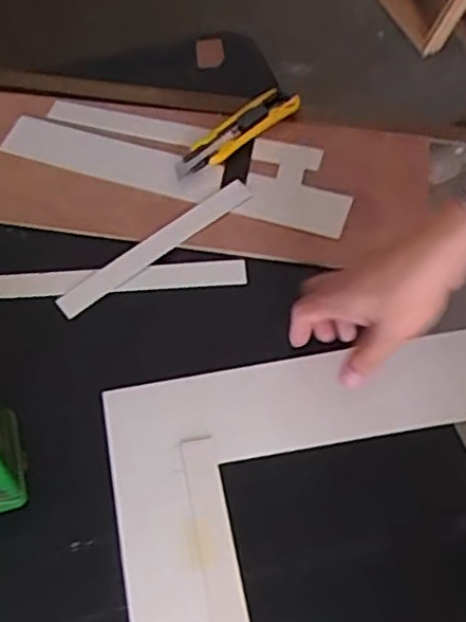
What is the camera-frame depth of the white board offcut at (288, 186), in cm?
67.0
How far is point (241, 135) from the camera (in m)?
0.695
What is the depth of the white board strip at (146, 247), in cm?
64.4
